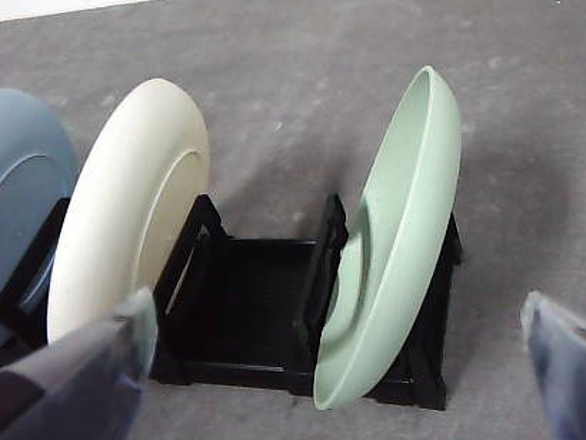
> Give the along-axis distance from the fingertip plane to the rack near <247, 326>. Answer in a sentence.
The axial distance from the jaws to the rack near <247, 326> is 282 millimeters.
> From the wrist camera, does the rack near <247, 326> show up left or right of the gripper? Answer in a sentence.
Relative to the gripper, the rack near <247, 326> is on the left.
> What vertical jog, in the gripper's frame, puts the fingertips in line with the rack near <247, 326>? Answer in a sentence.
In the end effector's frame, the vertical correction needed to align with the rack near <247, 326> is 189 millimeters down.
